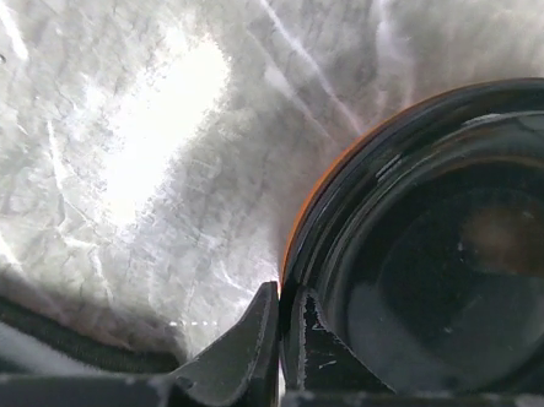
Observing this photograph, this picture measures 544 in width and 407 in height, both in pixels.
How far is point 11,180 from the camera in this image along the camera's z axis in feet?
0.625

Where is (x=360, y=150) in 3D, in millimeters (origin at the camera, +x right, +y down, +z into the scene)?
(30, -18, 160)

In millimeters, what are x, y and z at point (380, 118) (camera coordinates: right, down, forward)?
(42, -33, 186)

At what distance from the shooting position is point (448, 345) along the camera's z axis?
19.1 centimetres

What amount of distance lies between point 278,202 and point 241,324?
9.1cm

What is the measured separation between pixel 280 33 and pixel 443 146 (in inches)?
2.81

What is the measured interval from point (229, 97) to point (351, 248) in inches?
2.83

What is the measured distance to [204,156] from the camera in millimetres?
189

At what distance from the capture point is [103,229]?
19.6 centimetres

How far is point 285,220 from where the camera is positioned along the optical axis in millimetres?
196

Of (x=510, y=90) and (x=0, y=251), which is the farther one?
(x=0, y=251)

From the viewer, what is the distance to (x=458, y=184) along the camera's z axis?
0.176 meters

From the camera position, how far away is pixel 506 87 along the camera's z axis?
0.167 meters

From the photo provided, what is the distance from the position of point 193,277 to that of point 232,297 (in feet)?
0.061

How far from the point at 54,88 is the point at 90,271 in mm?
71

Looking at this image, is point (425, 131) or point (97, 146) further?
point (97, 146)

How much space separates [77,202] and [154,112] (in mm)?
47

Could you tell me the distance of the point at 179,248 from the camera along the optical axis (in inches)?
7.82

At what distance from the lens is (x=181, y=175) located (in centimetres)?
19.1

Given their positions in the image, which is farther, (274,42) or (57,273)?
(57,273)

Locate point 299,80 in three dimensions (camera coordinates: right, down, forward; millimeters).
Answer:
(10, -46, 182)
